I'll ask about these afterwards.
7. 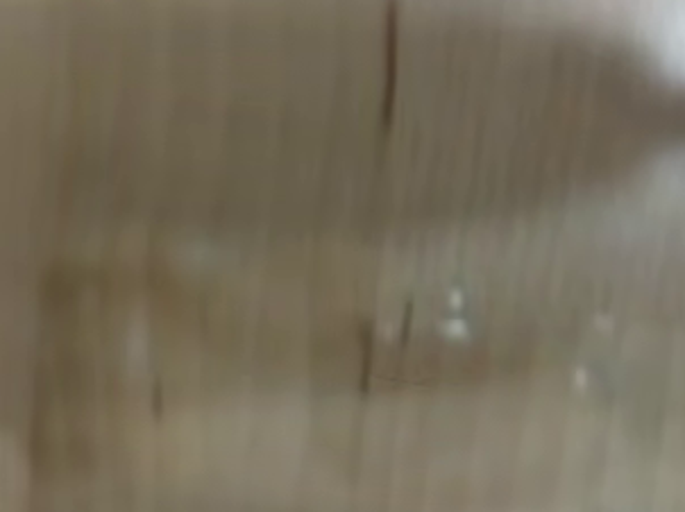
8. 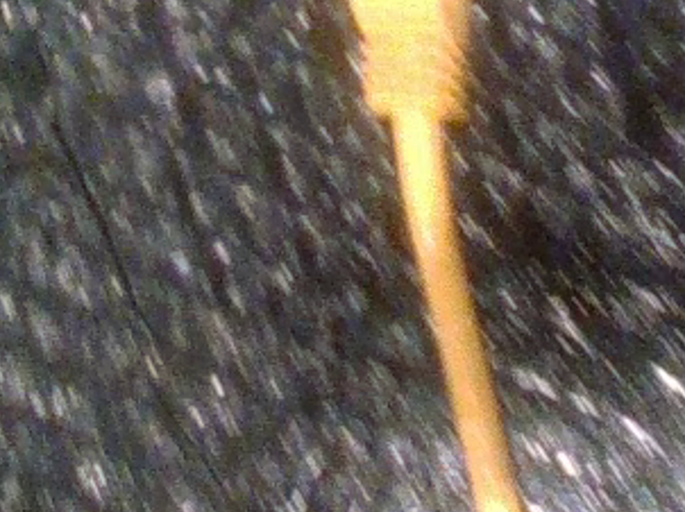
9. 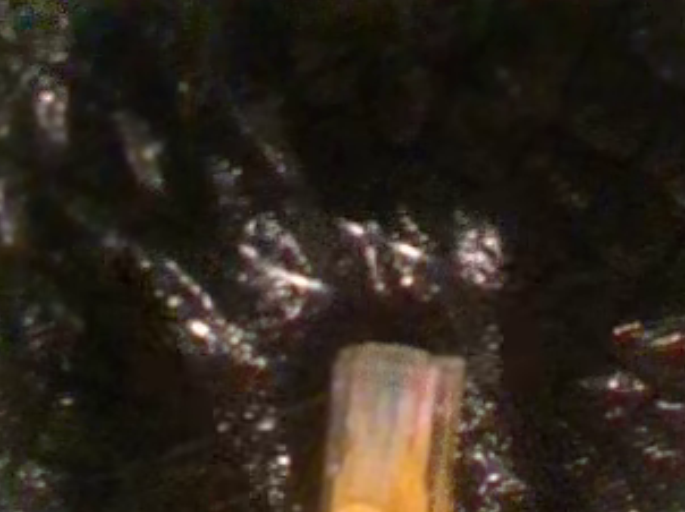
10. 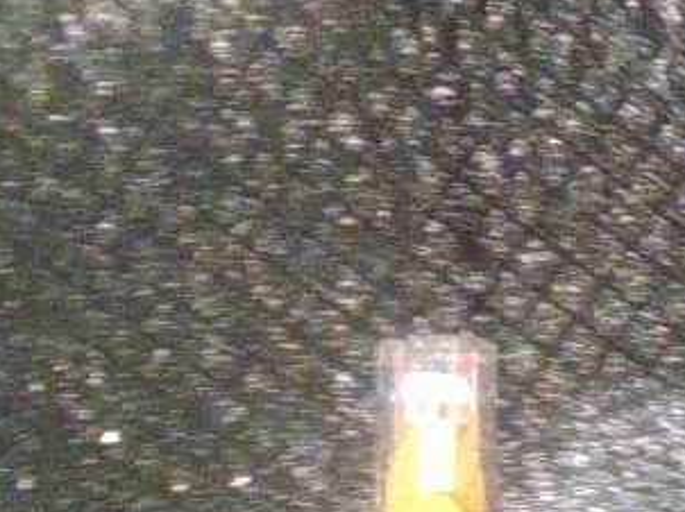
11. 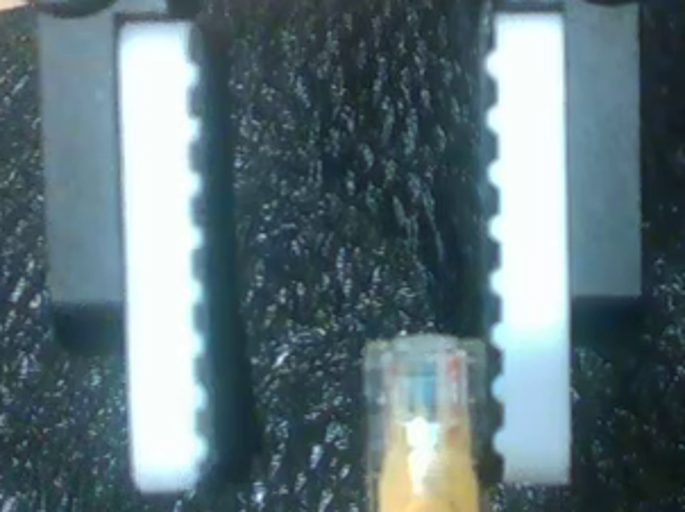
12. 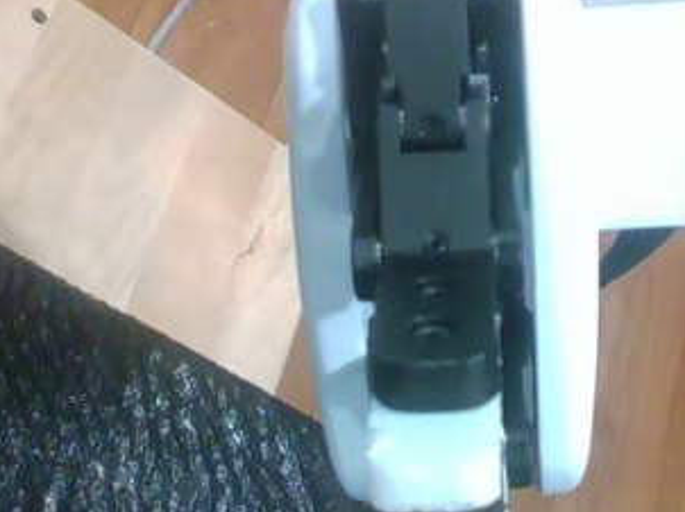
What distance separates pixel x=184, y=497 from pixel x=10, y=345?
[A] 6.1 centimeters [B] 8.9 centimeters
B
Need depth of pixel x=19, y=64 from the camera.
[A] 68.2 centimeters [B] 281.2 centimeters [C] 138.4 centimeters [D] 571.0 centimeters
A
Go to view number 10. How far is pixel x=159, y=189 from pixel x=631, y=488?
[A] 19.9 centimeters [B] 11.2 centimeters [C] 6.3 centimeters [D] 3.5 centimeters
B
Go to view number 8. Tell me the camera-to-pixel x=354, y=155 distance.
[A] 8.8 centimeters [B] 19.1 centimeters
B
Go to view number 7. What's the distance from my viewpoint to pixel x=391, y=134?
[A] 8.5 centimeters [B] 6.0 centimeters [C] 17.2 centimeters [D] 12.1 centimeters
C
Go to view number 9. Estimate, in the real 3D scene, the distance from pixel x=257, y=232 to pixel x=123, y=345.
1.7 centimeters.
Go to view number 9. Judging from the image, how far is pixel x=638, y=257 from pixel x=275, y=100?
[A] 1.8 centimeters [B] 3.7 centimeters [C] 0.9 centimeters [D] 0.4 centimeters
B
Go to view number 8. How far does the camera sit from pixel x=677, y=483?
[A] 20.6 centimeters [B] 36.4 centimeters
A
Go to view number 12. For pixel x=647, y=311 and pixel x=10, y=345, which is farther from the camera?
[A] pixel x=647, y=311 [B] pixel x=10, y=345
A
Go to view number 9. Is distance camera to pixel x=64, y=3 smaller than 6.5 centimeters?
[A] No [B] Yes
A
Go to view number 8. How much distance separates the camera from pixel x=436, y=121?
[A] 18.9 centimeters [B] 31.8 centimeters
A
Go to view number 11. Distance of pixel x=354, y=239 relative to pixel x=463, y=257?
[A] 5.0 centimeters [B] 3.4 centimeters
B
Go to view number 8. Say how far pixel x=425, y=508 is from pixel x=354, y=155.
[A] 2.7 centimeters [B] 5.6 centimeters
B
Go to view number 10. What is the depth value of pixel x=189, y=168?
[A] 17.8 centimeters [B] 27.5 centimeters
B
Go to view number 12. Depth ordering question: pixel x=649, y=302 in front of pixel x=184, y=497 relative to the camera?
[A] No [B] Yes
A
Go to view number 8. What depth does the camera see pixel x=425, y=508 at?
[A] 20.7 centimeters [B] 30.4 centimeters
A
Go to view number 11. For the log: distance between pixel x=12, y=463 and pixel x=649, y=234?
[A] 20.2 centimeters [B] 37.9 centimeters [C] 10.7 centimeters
A
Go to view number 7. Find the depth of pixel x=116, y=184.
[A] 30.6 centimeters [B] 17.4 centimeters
B
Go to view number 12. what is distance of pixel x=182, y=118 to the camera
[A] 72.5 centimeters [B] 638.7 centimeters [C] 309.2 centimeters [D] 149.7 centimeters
A
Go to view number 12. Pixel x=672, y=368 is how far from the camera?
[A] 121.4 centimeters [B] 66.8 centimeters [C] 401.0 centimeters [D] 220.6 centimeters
D
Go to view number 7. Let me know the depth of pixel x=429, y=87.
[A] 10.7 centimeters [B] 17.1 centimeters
B
